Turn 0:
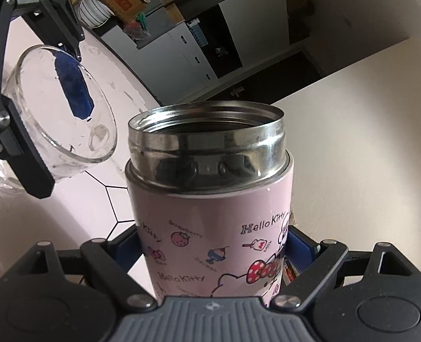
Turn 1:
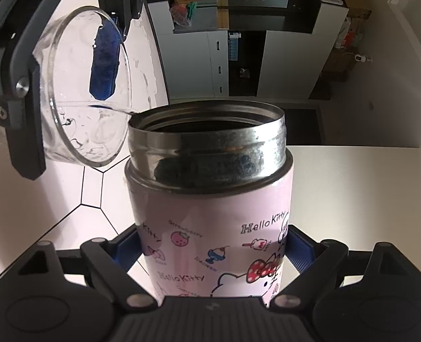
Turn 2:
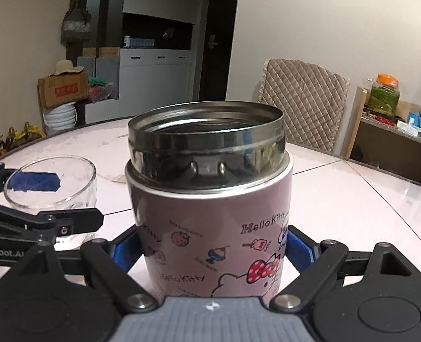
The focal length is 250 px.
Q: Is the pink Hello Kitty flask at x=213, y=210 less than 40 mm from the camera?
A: No.
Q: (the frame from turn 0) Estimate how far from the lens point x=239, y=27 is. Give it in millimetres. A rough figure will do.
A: 2164
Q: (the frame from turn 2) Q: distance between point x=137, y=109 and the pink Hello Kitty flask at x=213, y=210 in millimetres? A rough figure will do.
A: 2452
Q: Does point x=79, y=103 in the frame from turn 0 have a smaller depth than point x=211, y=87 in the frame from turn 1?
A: Yes.
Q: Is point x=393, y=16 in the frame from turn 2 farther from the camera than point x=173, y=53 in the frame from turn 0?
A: No.
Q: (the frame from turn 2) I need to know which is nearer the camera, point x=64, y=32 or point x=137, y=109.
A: point x=64, y=32
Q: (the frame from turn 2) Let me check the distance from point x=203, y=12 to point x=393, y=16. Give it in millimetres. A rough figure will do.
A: 2270
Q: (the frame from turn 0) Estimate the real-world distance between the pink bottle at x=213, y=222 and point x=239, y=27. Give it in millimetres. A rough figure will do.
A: 2539
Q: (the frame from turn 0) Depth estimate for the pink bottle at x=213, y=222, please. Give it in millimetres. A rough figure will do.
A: 84
